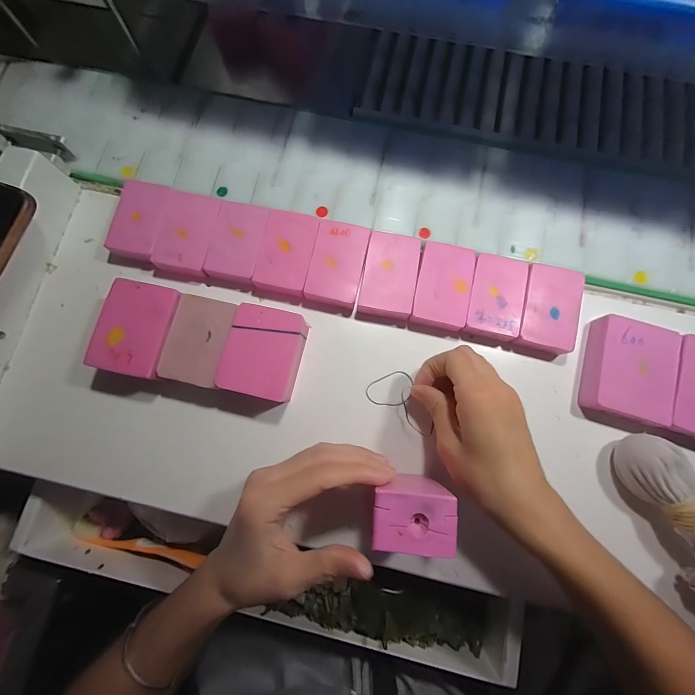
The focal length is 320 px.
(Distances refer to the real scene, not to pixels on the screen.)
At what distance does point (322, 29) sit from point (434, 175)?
0.586 feet

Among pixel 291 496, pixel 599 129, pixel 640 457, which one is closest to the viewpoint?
pixel 291 496

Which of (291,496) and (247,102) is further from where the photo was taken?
(247,102)

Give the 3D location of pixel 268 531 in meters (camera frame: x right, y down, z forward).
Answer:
(-0.045, 0.105, 0.181)

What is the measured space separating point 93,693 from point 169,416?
0.19 meters

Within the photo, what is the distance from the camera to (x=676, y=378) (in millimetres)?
246

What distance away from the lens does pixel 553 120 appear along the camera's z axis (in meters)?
0.32

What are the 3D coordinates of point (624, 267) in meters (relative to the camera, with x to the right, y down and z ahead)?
(0.244, -0.070, 0.280)

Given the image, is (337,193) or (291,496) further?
(337,193)

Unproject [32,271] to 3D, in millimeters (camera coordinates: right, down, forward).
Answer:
(-270, -65, 272)

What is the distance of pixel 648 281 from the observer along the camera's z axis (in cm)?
27.6

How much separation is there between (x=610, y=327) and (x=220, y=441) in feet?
1.08

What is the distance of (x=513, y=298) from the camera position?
263 millimetres

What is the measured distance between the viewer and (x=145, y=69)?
0.32 metres

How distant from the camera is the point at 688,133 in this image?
1.023ft

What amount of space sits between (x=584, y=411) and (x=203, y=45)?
51.7 cm

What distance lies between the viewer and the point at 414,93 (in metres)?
0.33

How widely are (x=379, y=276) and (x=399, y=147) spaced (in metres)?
0.14

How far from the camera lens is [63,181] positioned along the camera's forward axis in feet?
0.93

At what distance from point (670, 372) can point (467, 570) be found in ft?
0.72

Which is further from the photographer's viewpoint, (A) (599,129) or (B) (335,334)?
(A) (599,129)

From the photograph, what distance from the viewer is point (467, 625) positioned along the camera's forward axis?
28.9 centimetres

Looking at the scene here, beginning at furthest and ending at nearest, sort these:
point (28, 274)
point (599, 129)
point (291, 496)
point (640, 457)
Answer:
point (599, 129) → point (28, 274) → point (640, 457) → point (291, 496)
